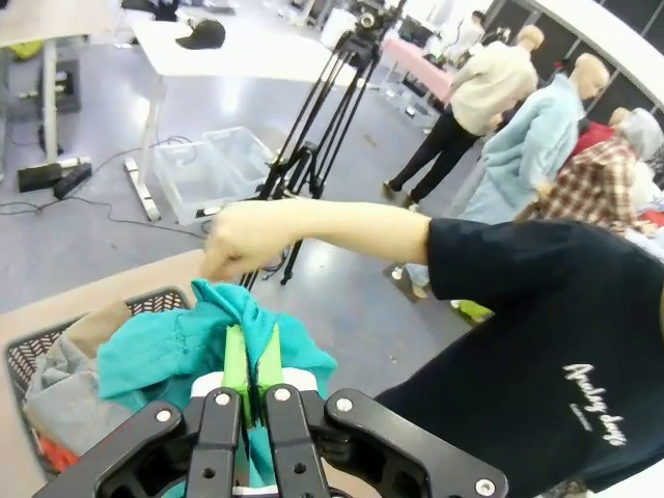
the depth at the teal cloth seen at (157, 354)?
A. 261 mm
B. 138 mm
B. 138 mm
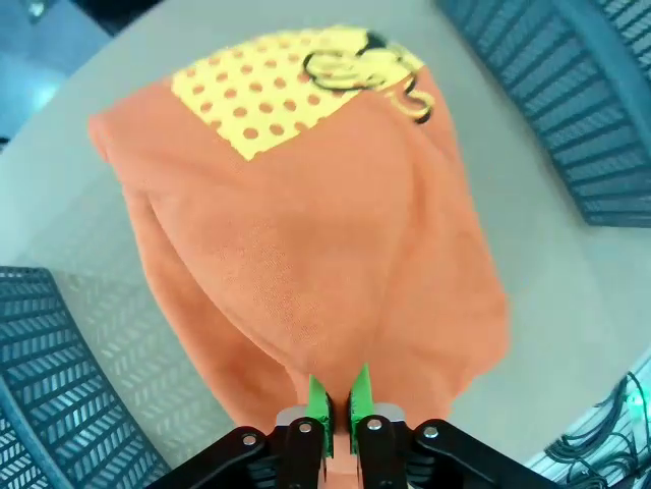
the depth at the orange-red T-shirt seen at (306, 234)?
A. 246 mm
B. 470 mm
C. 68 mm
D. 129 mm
D. 129 mm
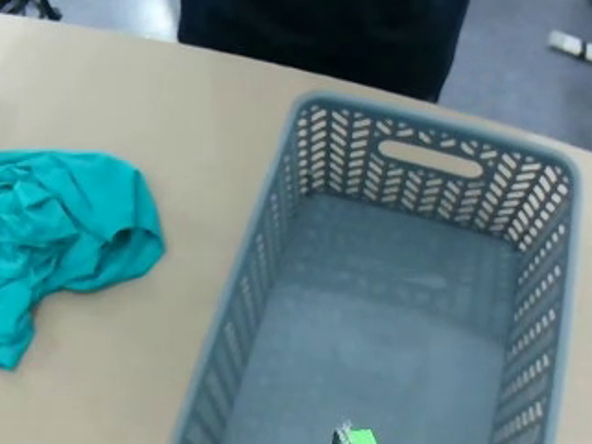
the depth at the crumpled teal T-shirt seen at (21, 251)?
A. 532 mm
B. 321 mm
A. 532 mm
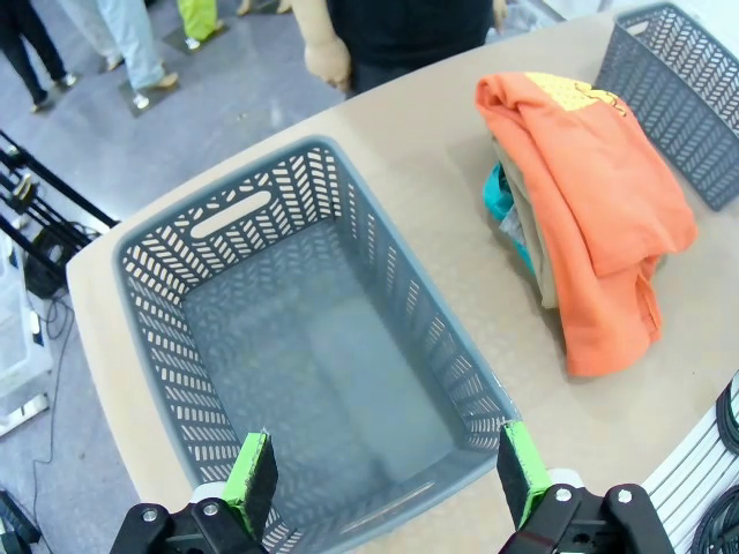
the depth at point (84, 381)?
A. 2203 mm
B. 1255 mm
B. 1255 mm
